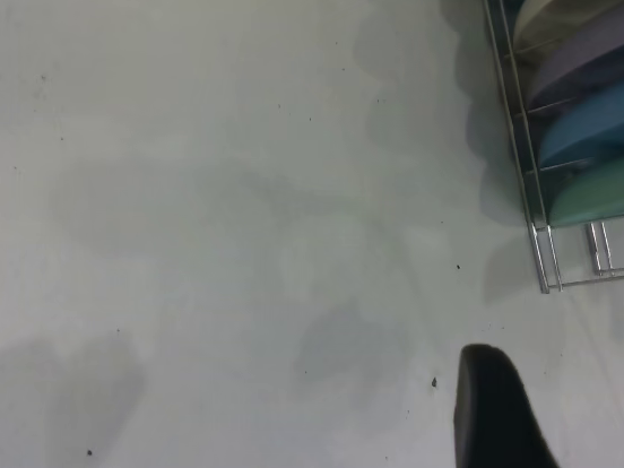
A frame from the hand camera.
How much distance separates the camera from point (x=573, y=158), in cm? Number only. 41.3
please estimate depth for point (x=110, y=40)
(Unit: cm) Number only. 24.0
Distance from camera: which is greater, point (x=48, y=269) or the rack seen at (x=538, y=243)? rack seen at (x=538, y=243)
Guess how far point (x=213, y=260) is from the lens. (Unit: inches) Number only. 10.0
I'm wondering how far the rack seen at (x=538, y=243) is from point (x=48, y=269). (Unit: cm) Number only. 32.7
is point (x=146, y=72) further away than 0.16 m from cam Yep
